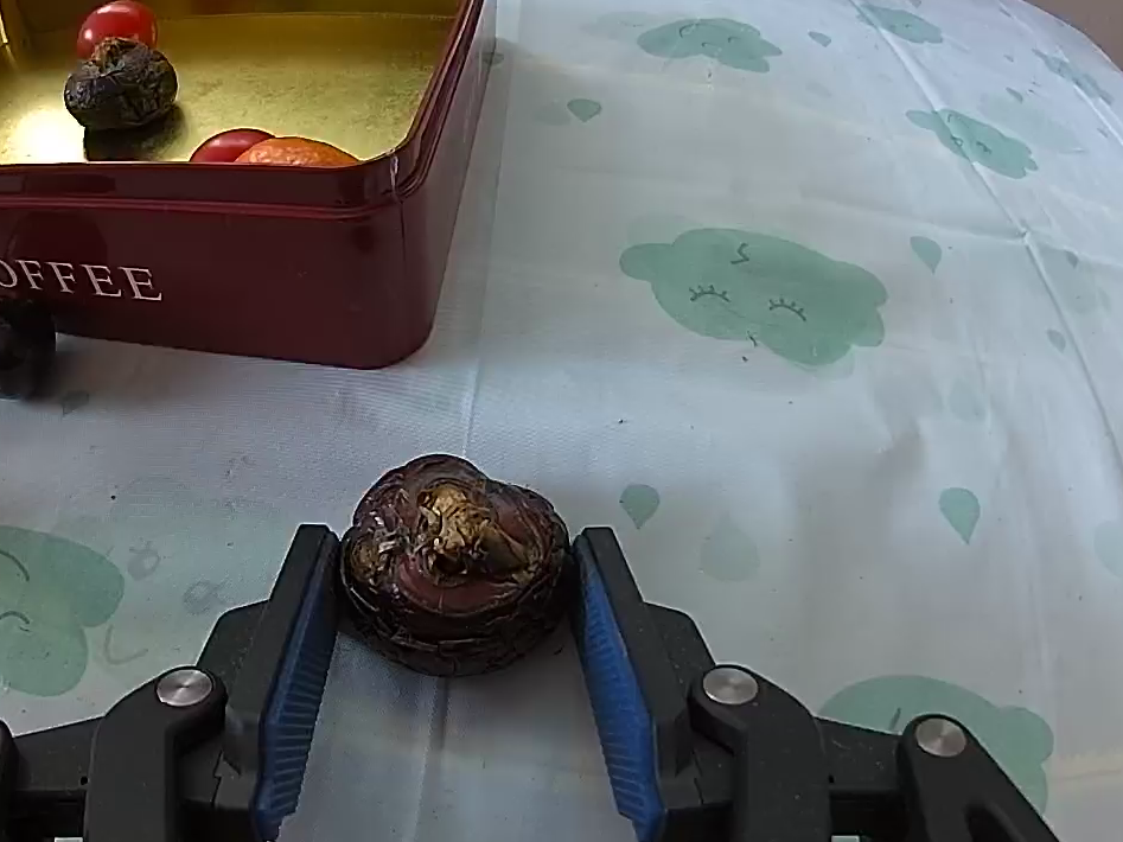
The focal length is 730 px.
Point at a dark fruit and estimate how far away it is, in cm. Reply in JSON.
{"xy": [453, 578], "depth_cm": 10.4}
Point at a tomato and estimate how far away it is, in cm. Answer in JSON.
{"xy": [116, 21], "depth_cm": 22.8}
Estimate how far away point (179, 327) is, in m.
0.156
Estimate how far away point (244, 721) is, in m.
0.072
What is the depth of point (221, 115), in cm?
22.4
